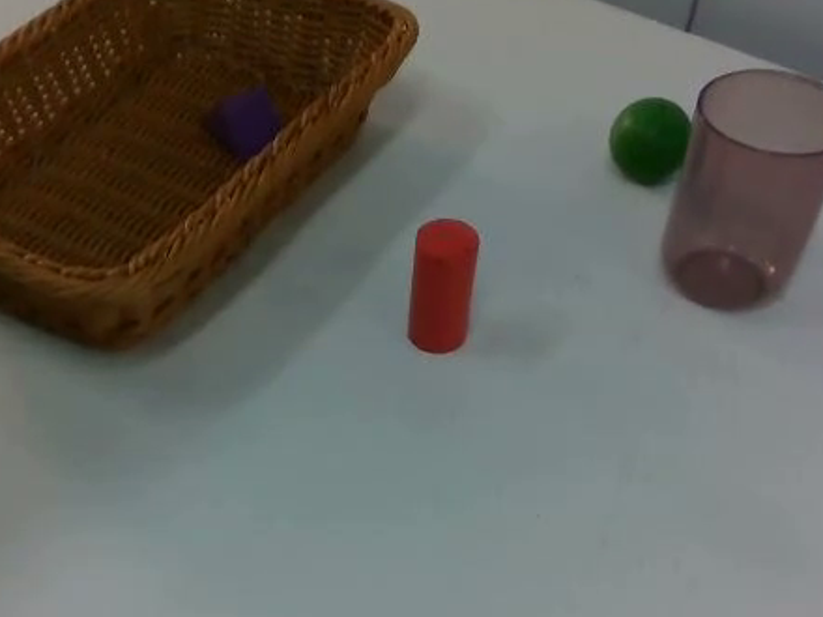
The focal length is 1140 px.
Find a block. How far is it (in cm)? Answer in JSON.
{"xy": [245, 118], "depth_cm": 64.4}
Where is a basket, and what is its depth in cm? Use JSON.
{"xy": [6, 264], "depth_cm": 51.4}
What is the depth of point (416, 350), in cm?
56.4
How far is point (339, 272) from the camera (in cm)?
60.6
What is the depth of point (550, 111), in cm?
69.9
